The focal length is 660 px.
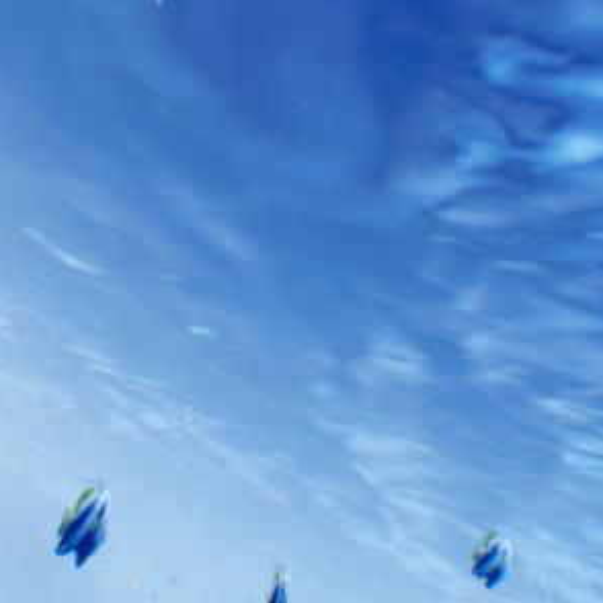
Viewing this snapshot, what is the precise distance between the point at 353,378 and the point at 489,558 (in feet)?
39.6

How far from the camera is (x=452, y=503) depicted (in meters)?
22.6

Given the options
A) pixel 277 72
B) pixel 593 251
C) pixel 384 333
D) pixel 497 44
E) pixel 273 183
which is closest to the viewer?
pixel 497 44

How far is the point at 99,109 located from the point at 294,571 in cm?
3688

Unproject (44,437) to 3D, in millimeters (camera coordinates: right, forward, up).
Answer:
(-15509, 39077, -7928)

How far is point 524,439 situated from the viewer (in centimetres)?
1704

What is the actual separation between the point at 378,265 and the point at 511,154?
3.95 metres

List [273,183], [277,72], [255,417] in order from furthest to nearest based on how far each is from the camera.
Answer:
[255,417], [273,183], [277,72]

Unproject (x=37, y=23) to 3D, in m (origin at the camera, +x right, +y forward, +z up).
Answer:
(-4.51, 10.23, 4.75)

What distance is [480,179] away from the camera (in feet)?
33.4

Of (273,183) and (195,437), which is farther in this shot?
(195,437)

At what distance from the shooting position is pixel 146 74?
10.5m

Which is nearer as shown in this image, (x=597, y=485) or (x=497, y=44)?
(x=497, y=44)

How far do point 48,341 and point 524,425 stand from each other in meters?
16.5

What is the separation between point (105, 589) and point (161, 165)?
53.4 metres

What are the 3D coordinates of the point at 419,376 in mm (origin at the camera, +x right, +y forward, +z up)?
(2644, 16173, -1612)

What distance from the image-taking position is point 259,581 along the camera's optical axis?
51566mm

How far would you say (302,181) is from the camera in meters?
11.6

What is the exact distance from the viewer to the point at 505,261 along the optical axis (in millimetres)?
11634

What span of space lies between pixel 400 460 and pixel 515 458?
155 inches

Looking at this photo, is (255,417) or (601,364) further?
(255,417)

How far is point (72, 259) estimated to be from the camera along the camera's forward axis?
17.5 meters

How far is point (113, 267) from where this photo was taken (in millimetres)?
16996
